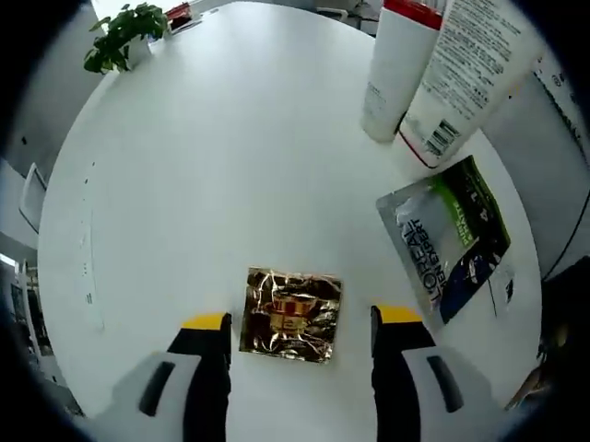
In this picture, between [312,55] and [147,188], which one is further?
[312,55]

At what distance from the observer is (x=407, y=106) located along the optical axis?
112 millimetres

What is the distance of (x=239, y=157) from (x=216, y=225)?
0.061 meters

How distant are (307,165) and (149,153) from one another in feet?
0.609

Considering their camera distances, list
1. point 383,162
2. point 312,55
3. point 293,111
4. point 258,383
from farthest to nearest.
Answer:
point 312,55 > point 293,111 > point 383,162 > point 258,383

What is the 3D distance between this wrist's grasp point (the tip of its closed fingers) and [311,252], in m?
0.031

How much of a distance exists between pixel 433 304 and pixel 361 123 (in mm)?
168

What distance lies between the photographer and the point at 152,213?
0.145 meters

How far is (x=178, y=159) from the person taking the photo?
16.1cm

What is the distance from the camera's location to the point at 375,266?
0.127 metres

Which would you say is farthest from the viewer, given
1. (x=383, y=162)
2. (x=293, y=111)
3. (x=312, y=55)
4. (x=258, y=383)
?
(x=312, y=55)

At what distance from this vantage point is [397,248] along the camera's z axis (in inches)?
5.10

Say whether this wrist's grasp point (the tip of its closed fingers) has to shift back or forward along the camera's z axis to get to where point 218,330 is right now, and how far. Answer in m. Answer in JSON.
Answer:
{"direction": "back", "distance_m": 0.046}

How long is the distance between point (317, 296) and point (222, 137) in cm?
16.2

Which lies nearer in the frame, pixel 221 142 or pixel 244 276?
pixel 244 276

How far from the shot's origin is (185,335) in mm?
70

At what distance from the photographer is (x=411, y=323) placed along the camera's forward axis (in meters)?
0.075

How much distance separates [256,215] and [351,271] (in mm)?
78

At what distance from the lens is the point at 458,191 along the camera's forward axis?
0.450ft

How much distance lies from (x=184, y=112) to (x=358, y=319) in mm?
280

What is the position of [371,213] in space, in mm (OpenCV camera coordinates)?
(53, -6, 138)

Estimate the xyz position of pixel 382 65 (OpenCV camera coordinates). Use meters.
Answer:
(0.056, -0.106, 0.093)

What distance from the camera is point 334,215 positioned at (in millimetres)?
139

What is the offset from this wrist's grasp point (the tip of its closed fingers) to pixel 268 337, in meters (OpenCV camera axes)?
(-0.018, 0.029, -0.011)

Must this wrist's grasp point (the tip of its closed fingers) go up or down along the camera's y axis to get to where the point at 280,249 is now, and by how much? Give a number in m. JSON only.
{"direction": "up", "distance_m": 0.031}

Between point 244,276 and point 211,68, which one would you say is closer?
point 244,276

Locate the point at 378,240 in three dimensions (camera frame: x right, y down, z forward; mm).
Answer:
(57, 14, 132)
